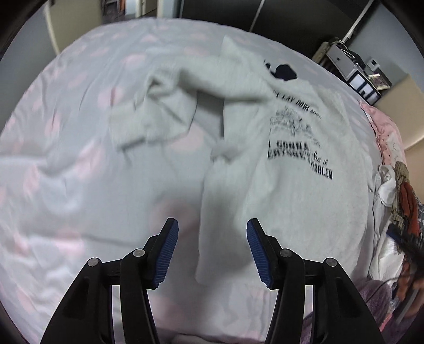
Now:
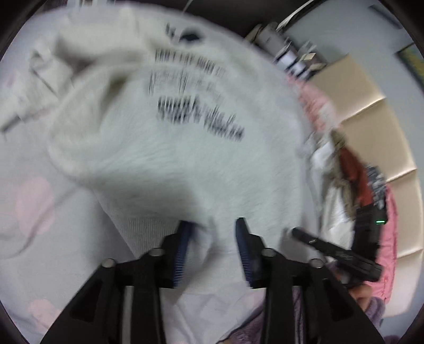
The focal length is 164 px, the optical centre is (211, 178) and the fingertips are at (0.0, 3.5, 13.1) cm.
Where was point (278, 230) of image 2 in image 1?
[345, 254]
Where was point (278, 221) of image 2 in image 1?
[346, 247]
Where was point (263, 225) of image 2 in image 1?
[336, 250]
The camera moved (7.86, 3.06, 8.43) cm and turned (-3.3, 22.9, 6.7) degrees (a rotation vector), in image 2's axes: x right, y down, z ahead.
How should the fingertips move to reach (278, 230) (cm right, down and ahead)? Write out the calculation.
In image 1: (345, 254)
Lens distortion: too large to triangulate
Depth ≈ 28.1 cm
Right of the camera ≈ 12.8 cm
Down from the camera ≈ 9.9 cm
Offset = (right, down, depth) - fingertips = (12.8, 9.9, 28.1) - (0.0, 3.5, 13.1) = (12.8, 6.4, 15.0) cm
Between the fingers? no
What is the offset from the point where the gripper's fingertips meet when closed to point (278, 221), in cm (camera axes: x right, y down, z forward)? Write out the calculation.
In image 1: (346, 247)
Lens distortion: too large to triangulate
Depth ≈ 28.4 cm
Right of the camera ≈ 12.6 cm
Down from the camera ≈ 8.1 cm
Offset = (right, down, depth) - fingertips = (12.6, 8.1, 28.4) - (0.0, 3.5, 13.1) = (12.6, 4.6, 15.3) cm
Between the fingers? no
